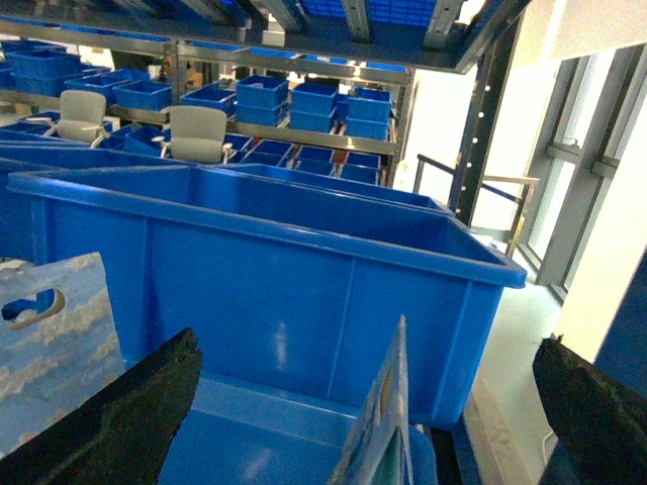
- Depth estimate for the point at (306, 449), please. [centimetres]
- 35.6 centimetres
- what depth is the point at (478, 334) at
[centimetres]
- 35.4 centimetres
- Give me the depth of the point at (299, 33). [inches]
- 33.9 inches
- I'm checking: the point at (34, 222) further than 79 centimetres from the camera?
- No
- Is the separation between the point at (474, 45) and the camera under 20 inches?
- No
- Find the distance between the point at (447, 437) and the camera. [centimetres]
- 38.6 centimetres
